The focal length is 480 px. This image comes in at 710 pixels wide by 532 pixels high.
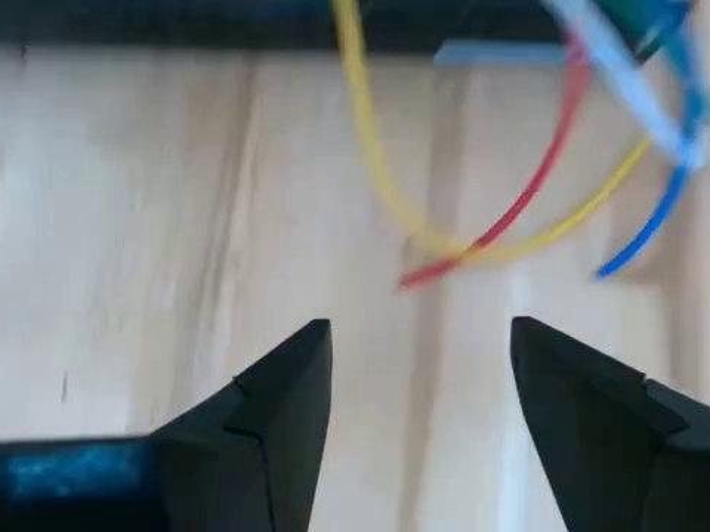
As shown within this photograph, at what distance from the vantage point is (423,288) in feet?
0.719

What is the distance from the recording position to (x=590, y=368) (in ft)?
0.252

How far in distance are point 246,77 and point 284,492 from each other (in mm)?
216

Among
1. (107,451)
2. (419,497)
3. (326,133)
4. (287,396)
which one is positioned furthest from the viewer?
(326,133)

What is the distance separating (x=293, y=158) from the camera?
233 mm

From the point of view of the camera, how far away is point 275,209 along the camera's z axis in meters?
0.231

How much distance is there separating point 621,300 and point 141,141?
0.241 m

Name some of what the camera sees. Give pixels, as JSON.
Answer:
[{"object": "cables", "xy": [534, 192]}]

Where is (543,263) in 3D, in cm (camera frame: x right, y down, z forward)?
(8.7, -0.1, 21.5)

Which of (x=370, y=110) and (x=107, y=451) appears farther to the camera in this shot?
(x=370, y=110)

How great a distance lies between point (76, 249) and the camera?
238 millimetres

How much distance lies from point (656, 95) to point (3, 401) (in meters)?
0.342

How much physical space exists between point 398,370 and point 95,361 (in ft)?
0.465

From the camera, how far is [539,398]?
0.090 meters

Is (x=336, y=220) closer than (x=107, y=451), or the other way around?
(x=107, y=451)

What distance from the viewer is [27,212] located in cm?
24.3

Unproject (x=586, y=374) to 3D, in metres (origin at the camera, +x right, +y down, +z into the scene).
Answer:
(0.037, 0.018, 0.075)

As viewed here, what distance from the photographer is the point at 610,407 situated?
6.7 cm
